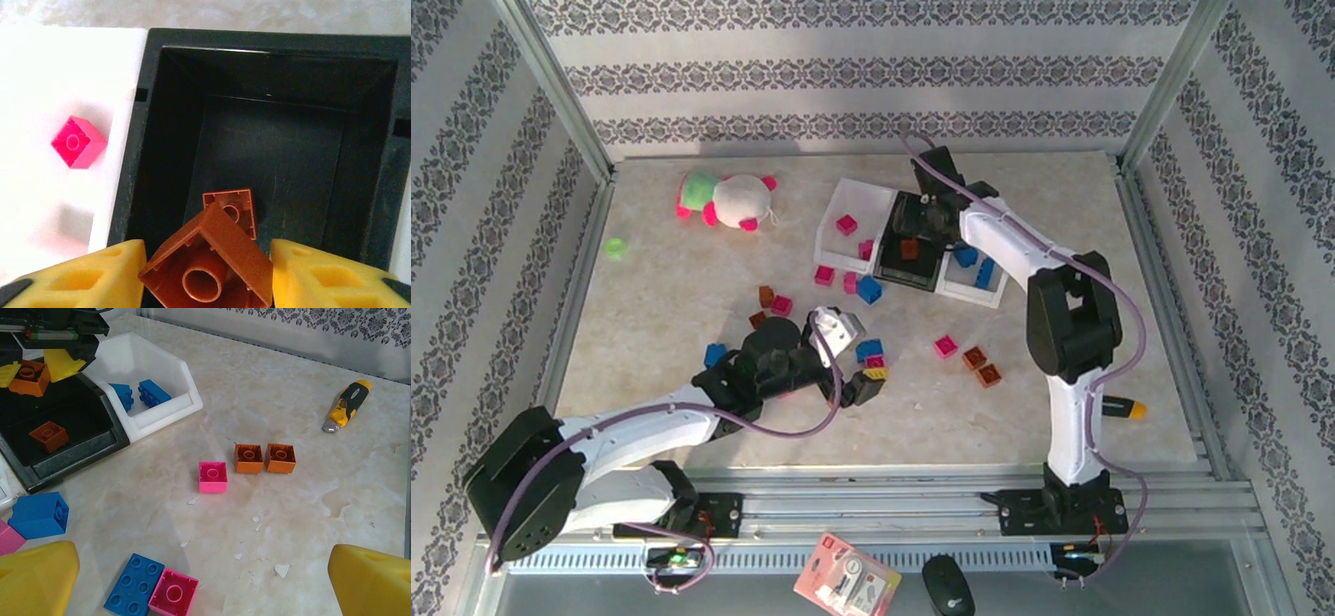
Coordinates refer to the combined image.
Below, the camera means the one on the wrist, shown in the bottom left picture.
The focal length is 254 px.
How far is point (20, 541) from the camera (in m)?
0.24
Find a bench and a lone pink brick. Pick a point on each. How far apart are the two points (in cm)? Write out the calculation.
Bench: at (321, 507), depth ≈ 28.6 cm
Lone pink brick: at (212, 477), depth ≈ 28.6 cm
Gap across the image ≈ 12.9 cm
Depth gap = 28.6 − 28.6 = 0.0 cm
Total distance = √(gap across the image² + depth gap²) = √(12.9² + 0.0²) = 12.9 cm
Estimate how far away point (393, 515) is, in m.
0.28
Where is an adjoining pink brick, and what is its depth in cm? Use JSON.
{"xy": [174, 593], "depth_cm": 20.5}
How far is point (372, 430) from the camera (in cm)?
38.1
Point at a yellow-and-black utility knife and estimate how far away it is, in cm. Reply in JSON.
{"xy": [346, 405], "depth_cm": 39.1}
